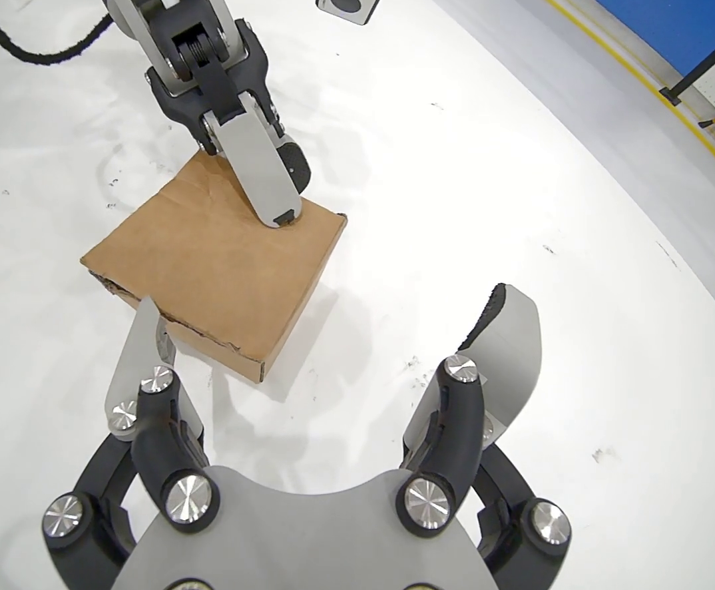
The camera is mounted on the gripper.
When the spot at [397, 404] and the carton at [214, 261] are compared by distance to the camera, the closer is the carton at [214, 261].
The camera sees the spot at [593, 227] at a depth of 12.6 inches.
In this image, the depth of the spot at [0, 481] is roughly 5.7 inches.
Going straight from the spot at [0, 481] to the carton at [214, 261] covers 6.3 inches.
The z-distance from the camera to the spot at [592, 569] is 8.2 inches.
Seen from the camera, the spot at [403, 483] lies at a depth of 2.6 inches.
The spot at [524, 383] has a depth from the camera of 3.2 inches.
